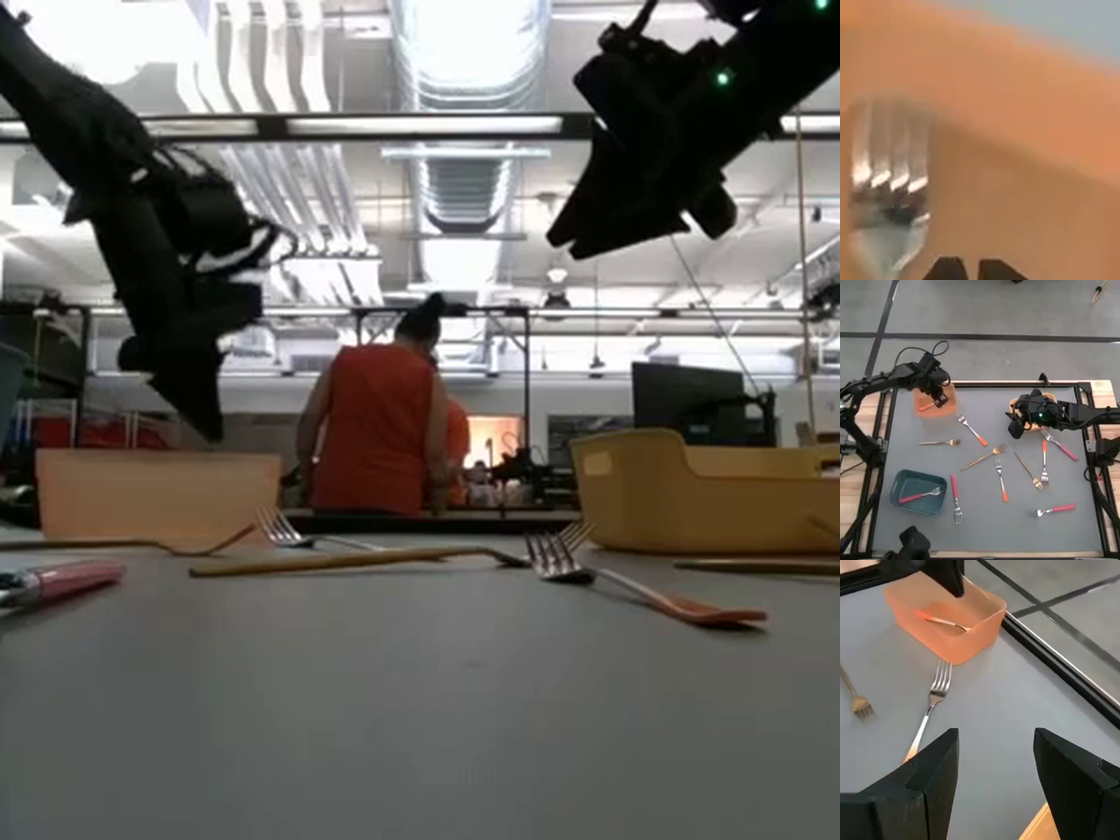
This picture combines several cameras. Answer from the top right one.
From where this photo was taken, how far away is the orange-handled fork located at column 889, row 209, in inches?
It's roughly 7 in from the lens.
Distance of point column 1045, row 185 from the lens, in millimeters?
195 mm or so.
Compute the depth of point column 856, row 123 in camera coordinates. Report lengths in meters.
Its depth is about 0.19 m.
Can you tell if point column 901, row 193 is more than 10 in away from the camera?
nope
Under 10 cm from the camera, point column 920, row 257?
nope
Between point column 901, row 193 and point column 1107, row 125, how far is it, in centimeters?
Around 7 cm.
